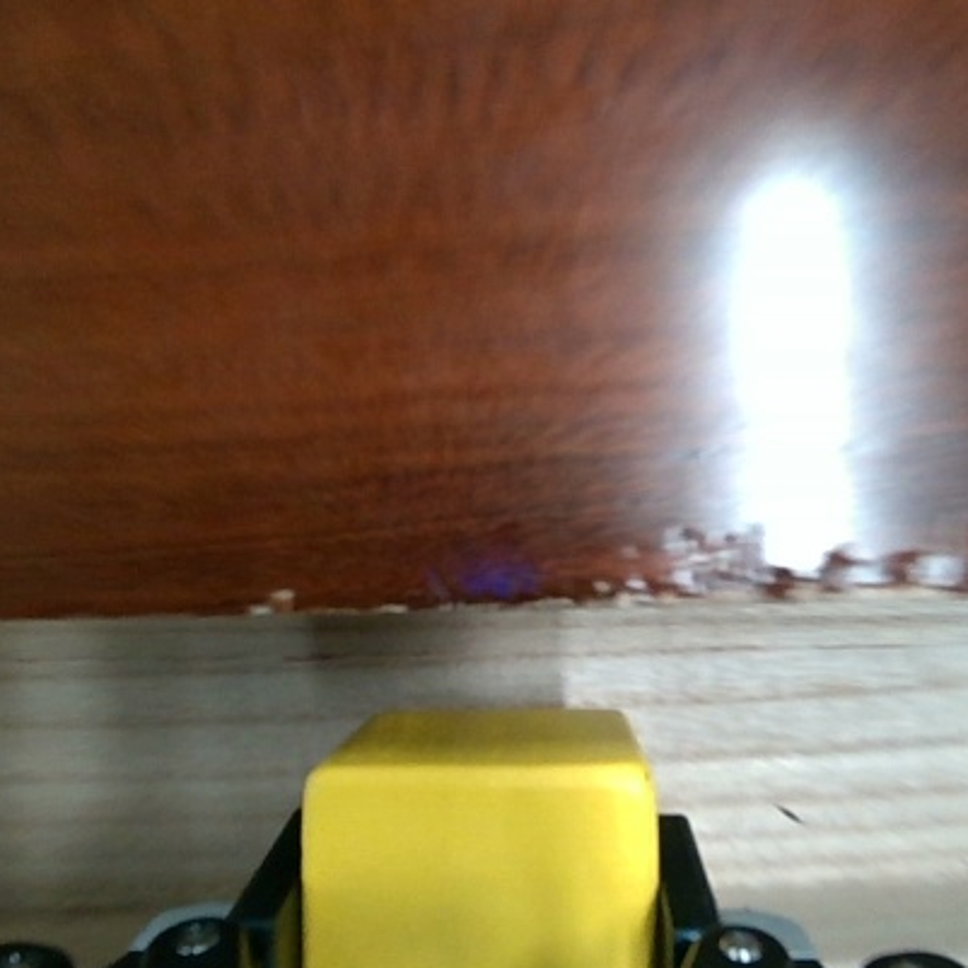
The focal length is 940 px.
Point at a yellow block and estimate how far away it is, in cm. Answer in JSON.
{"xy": [481, 848], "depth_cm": 13.5}
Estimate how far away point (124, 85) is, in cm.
13.2
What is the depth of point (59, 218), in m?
0.132
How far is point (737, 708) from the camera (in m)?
0.221
